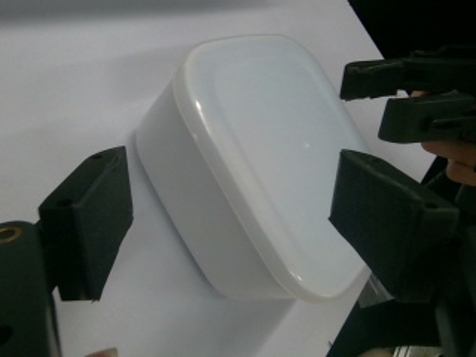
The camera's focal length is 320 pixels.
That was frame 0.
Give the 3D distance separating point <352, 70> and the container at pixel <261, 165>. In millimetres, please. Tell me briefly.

Roughly 129 mm in a straight line.

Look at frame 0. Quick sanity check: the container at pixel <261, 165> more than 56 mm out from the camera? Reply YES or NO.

YES

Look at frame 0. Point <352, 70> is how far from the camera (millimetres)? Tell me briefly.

Point <352, 70> sits about 224 mm away.

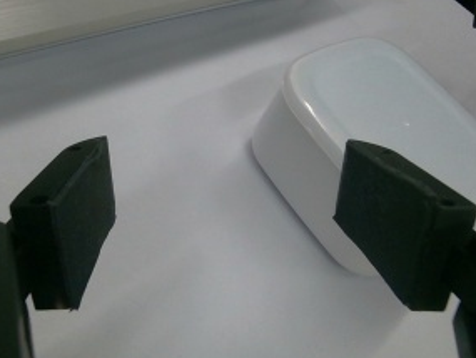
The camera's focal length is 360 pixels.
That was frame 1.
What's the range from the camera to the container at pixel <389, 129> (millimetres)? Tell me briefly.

200 mm or so.

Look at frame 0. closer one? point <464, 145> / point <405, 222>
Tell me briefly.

It's point <405, 222>.

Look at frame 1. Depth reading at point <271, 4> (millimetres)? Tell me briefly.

Maybe 346 mm.

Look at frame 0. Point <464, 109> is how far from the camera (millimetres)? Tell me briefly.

The camera is 172 mm from point <464, 109>.

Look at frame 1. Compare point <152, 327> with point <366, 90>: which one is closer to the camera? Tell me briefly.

Looks like point <152, 327>.

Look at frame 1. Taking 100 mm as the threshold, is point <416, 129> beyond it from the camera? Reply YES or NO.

YES

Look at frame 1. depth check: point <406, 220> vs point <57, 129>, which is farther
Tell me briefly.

Probably point <57, 129>.

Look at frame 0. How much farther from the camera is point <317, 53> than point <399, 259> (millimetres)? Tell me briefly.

Point <317, 53> is 291 mm farther back.

